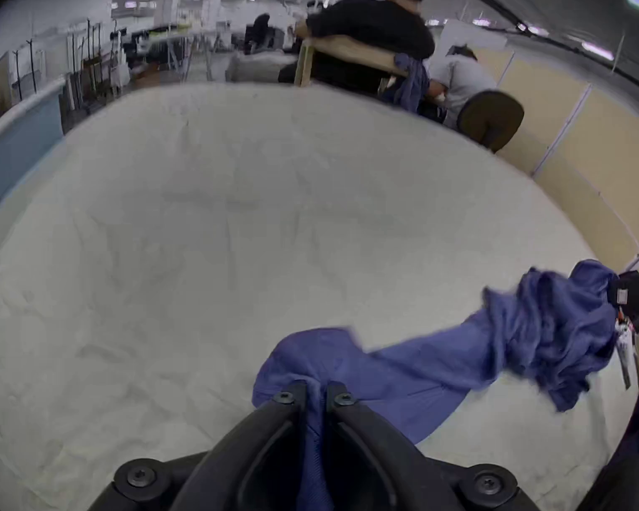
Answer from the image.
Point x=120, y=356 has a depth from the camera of 13.3 cm.
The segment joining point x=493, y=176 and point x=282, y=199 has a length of 69.1 cm.
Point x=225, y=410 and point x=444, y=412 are 16.8 cm apart.
